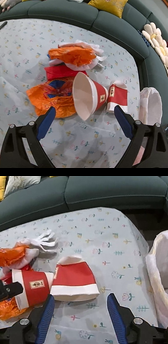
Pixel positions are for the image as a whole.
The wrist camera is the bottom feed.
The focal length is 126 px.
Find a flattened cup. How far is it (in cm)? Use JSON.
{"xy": [74, 279], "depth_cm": 23.4}
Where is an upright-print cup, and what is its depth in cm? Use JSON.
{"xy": [33, 287], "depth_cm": 21.9}
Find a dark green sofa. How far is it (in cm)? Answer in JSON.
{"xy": [100, 189], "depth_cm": 64.4}
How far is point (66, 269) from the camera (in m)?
0.240
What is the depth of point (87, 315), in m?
0.225
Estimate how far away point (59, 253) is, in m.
0.320
